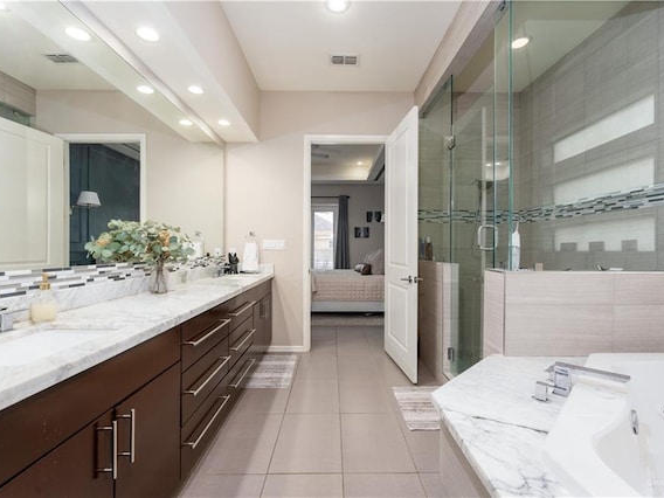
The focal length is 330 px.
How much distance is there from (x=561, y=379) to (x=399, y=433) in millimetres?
1186

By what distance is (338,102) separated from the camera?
358 cm

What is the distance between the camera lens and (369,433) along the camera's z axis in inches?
79.2

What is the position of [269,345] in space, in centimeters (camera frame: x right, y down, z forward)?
(-67, 105, 357)

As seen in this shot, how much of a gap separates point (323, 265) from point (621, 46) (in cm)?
691

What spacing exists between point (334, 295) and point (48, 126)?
405cm

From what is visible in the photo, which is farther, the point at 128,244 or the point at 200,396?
the point at 128,244

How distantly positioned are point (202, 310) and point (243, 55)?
7.84 feet

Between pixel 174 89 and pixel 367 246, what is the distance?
6479 millimetres

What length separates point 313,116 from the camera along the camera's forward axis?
3.58 meters

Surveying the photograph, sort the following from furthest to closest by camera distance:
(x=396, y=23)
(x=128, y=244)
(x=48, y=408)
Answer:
(x=396, y=23) → (x=128, y=244) → (x=48, y=408)

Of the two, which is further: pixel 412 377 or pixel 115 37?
pixel 412 377

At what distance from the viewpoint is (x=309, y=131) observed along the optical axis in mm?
3576

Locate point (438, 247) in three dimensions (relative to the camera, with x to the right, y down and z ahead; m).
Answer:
(1.03, -0.02, 3.12)

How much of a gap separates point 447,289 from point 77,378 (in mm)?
2419

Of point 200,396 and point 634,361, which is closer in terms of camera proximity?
point 634,361

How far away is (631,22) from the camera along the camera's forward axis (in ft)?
6.88

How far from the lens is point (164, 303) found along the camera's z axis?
1747 millimetres

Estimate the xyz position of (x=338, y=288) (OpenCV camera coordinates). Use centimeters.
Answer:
(11, 61, 512)

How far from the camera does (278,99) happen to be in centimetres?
359

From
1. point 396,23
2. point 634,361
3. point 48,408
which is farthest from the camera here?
point 396,23

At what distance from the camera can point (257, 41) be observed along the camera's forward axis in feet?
9.00

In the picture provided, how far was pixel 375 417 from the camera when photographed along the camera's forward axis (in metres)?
2.19
